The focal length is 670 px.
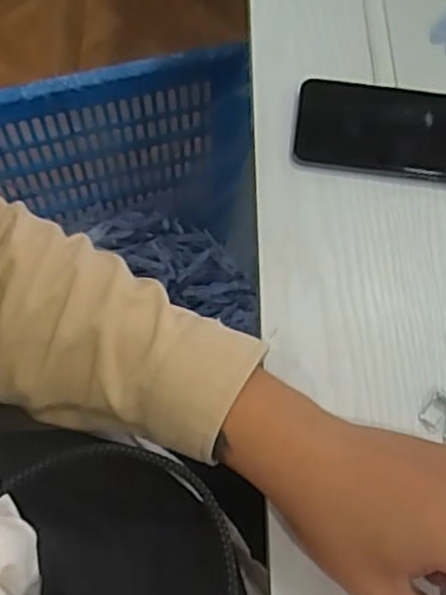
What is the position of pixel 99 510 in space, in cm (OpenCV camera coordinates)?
(-6.2, 10.7, 33.1)

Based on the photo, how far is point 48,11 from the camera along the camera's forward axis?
1.481 metres

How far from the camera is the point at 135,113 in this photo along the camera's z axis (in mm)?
997

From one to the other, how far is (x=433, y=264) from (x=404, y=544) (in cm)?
20.2

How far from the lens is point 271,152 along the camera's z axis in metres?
0.478

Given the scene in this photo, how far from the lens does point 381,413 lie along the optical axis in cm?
39.6

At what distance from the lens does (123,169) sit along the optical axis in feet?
3.642

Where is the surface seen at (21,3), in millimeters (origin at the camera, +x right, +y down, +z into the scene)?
(-432, -631, 1486)

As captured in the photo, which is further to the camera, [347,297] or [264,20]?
[264,20]

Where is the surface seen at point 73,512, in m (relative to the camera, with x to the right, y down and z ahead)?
(-0.074, 0.107, 0.328)

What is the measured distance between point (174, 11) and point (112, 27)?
13.5 cm

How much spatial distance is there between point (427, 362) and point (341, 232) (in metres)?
0.104

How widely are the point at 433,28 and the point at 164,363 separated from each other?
0.357m

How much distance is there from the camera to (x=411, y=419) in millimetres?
395

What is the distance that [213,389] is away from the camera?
0.354m

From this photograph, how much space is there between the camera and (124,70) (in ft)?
2.999

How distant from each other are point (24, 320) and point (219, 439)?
5.10 inches

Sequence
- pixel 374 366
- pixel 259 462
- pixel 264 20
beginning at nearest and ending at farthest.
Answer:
1. pixel 259 462
2. pixel 374 366
3. pixel 264 20

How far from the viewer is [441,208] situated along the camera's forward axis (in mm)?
463

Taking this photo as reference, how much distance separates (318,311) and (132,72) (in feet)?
2.011

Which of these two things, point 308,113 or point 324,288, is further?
point 308,113

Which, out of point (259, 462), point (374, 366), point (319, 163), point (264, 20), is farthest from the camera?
point (264, 20)

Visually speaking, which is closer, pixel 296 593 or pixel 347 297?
pixel 296 593
